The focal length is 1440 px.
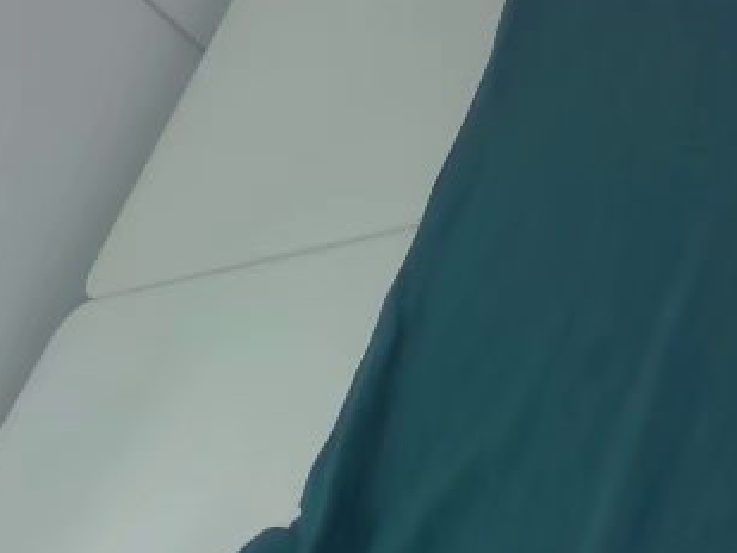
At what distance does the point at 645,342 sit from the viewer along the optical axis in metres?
0.486

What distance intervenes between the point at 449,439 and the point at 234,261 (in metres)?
0.257

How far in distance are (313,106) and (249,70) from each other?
4.61 inches

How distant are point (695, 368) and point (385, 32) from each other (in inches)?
14.75

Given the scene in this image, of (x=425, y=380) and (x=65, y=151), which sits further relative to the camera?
(x=65, y=151)

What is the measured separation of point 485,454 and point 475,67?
0.241 m

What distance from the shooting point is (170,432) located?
2.289ft

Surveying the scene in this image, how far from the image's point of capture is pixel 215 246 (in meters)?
0.785

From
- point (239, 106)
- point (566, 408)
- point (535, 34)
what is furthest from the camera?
point (239, 106)

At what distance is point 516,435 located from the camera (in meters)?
0.503

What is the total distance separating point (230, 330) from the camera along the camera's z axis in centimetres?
71.4

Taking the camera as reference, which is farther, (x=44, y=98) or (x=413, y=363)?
(x=44, y=98)

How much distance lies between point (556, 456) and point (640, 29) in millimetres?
201

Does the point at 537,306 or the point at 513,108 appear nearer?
the point at 537,306

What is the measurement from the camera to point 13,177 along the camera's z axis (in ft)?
2.983

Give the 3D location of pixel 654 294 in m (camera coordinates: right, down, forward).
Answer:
(0.095, 0.006, 0.497)

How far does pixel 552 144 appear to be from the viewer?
0.596 m

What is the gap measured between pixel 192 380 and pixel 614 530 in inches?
12.39

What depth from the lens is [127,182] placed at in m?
0.960

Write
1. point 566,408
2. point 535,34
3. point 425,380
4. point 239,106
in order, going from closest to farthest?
point 566,408
point 425,380
point 535,34
point 239,106

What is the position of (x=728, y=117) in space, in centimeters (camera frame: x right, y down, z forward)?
(12.4, -5.4, 52.7)

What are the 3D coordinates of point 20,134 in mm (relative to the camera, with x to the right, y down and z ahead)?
(-222, -91, 915)

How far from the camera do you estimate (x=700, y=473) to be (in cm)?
43.3
